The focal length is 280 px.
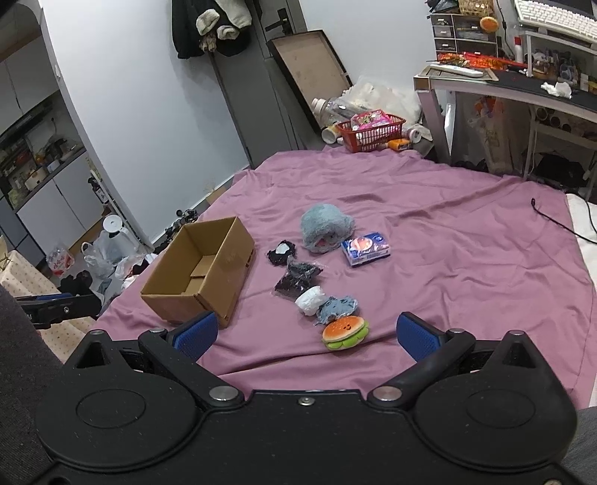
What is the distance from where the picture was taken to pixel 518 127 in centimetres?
67.2

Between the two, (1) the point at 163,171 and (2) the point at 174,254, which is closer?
(2) the point at 174,254

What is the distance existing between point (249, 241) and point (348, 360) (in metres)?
0.313

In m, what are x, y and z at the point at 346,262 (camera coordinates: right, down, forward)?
(0.068, 0.027, 0.475)

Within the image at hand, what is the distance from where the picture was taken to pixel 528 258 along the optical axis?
14.22 inches

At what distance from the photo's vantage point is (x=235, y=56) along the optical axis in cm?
134.0

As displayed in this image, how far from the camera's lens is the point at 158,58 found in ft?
3.833

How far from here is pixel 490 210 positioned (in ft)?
1.542

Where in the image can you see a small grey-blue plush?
[338, 308]

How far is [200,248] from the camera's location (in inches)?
24.10

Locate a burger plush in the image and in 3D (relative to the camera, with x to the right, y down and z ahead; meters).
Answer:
(345, 330), at (0.049, 0.105, 0.335)

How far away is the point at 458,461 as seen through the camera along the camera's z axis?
33mm

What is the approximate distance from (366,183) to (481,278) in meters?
0.364

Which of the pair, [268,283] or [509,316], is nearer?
[509,316]

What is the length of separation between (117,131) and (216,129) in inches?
26.75

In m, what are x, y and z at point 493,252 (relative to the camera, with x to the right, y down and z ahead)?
(0.319, 0.011, 0.400)

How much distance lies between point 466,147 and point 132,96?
1692 mm

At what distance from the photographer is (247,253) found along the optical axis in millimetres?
539
